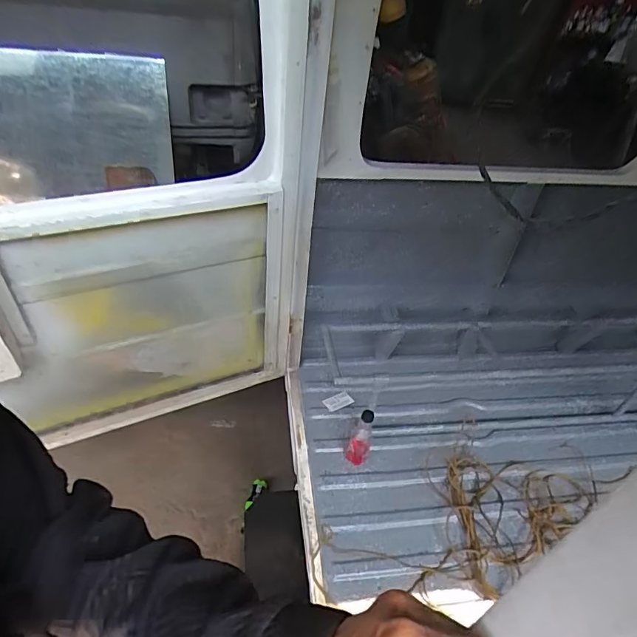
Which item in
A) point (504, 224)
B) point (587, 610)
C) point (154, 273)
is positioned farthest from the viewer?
point (504, 224)

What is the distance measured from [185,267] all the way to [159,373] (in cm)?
35.1

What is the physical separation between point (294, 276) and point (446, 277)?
462 mm

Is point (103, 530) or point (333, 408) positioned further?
point (333, 408)

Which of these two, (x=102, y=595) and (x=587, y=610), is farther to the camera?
(x=102, y=595)

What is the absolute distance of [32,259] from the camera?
90.8cm

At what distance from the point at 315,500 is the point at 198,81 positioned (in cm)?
232.4

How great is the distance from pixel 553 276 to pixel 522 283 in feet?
0.302

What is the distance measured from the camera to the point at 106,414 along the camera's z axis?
1.243 m

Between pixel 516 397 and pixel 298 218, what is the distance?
91.2 cm

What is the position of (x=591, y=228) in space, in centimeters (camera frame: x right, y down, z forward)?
(76.5, -25.2, 129.4)

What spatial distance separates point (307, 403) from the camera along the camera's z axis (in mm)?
1438

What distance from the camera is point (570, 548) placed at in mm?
178

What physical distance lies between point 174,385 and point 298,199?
24.03 inches

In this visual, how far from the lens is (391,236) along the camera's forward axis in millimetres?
1311

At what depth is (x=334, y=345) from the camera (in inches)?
59.60

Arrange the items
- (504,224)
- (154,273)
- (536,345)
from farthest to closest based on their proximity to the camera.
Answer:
(536,345) > (504,224) > (154,273)

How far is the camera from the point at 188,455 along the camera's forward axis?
212.9 centimetres

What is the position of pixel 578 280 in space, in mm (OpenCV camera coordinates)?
(800, -117, 1419)

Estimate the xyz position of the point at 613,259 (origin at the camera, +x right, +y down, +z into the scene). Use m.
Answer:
(0.867, -0.175, 1.357)

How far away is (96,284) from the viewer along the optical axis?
990 mm

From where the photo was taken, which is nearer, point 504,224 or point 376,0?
point 376,0

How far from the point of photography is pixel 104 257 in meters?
0.963
